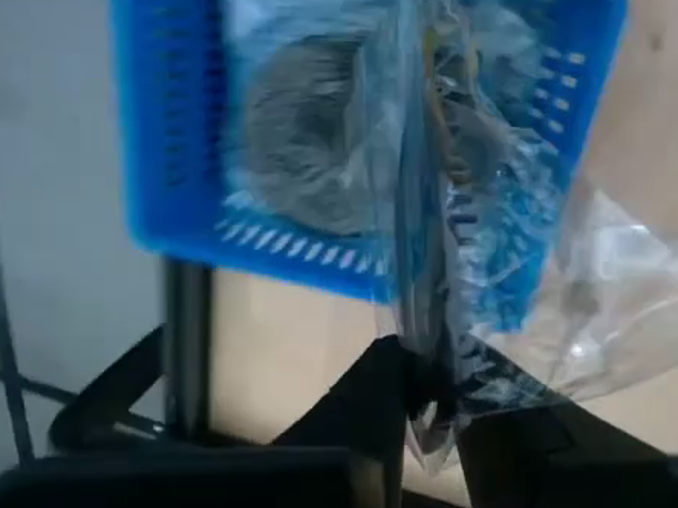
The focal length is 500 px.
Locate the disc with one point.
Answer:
[423,208]

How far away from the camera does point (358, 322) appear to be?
0.850ft

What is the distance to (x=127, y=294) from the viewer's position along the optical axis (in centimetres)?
99.0

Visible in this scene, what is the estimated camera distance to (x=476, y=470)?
85 millimetres

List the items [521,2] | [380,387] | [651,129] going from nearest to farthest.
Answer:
[380,387]
[521,2]
[651,129]

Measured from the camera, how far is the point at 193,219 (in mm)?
202

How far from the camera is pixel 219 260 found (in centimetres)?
19.2

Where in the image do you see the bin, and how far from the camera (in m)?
(167, 164), 0.191 m

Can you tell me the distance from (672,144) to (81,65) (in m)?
0.874

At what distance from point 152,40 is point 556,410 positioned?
0.170 m

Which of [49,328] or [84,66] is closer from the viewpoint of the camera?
[84,66]

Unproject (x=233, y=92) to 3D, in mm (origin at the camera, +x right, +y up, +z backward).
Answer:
(-41, 64, -200)

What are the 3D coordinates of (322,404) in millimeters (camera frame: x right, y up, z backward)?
(-2, -22, -74)

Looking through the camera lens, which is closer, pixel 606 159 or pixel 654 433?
pixel 606 159

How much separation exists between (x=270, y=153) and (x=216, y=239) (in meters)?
0.040

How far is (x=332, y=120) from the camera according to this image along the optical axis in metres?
0.184

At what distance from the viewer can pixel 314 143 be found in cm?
18.9

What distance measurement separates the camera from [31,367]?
1.159m
